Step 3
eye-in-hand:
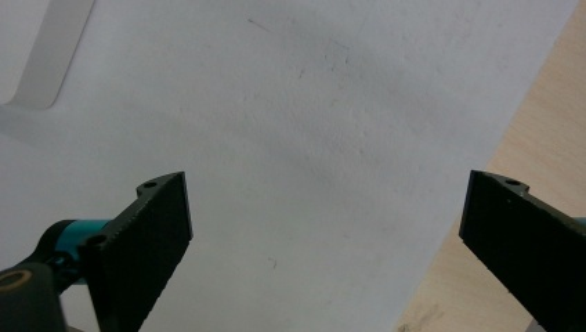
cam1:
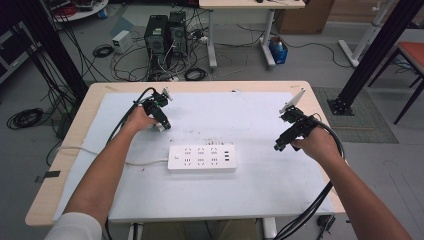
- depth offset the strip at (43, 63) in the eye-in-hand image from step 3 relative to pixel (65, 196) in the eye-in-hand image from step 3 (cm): -3.0
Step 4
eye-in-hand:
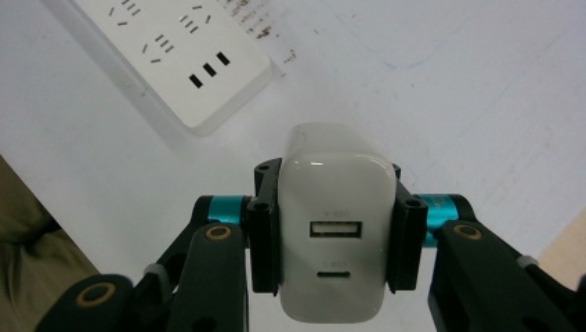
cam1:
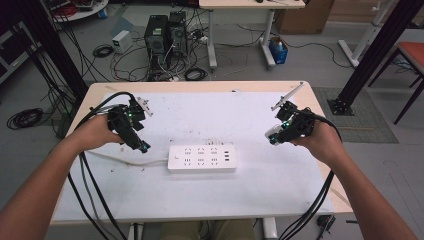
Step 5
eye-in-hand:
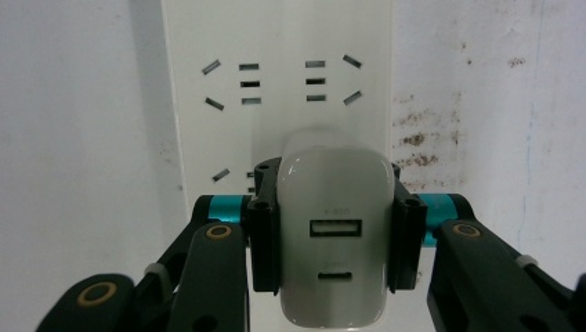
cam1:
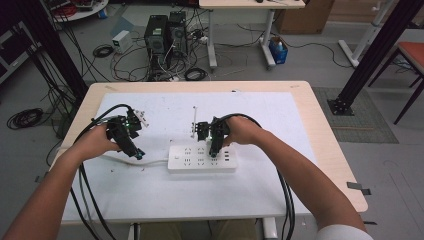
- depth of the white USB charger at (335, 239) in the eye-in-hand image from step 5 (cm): 8.1
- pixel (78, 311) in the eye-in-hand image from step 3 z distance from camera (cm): 20.6
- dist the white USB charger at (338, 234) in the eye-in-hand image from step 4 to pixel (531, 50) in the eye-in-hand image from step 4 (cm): 32.0
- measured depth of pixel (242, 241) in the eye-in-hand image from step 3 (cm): 20.6
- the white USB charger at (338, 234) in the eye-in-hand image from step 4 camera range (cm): 8.2
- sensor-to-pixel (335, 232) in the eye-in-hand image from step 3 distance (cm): 21.0
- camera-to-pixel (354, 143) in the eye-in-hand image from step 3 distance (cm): 20.2
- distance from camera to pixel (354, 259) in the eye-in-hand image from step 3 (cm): 21.4
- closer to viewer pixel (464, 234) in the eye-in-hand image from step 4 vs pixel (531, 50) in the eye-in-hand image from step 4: pixel (464, 234) in the eye-in-hand image from step 4
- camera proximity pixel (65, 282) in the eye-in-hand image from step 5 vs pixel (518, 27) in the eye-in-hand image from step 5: pixel (518, 27) in the eye-in-hand image from step 5
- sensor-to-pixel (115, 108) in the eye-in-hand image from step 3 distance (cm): 18.8
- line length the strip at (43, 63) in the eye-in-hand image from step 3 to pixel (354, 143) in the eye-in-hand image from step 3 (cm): 18.7
